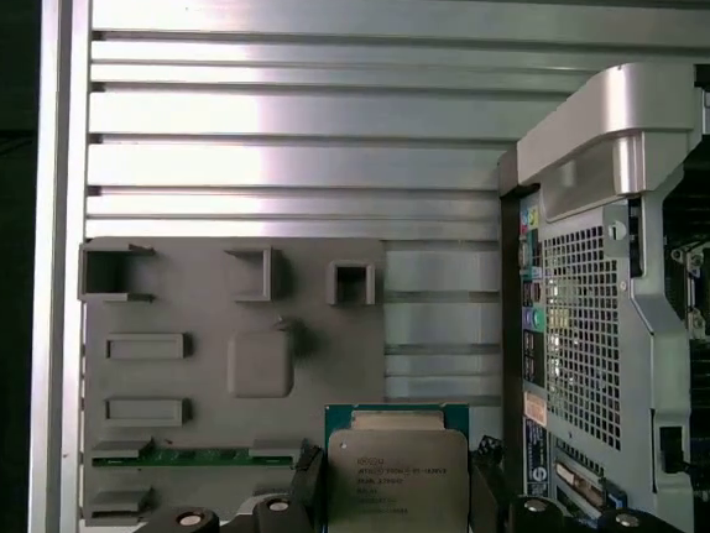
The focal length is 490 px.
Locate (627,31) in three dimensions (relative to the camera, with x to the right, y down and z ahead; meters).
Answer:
(0.218, -0.188, 0.385)

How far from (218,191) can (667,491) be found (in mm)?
331

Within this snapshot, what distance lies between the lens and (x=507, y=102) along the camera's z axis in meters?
0.382

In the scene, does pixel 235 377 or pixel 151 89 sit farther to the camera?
pixel 151 89

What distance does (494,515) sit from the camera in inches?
4.51

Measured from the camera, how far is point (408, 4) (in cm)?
38.4

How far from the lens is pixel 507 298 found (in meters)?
0.356

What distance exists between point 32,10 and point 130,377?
51.56 inches

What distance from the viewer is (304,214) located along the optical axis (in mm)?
375

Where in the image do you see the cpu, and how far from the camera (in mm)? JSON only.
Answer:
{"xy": [396, 490], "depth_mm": 146}

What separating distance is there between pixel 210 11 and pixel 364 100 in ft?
0.448

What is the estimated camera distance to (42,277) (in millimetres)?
367

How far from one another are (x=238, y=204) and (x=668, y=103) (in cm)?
28.0

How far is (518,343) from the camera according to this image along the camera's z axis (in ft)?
1.162

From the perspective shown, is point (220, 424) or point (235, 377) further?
point (220, 424)

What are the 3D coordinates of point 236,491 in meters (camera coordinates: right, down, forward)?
(-0.086, 0.165, 0.355)

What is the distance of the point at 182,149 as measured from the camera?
14.78 inches

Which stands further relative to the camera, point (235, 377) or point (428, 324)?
point (428, 324)
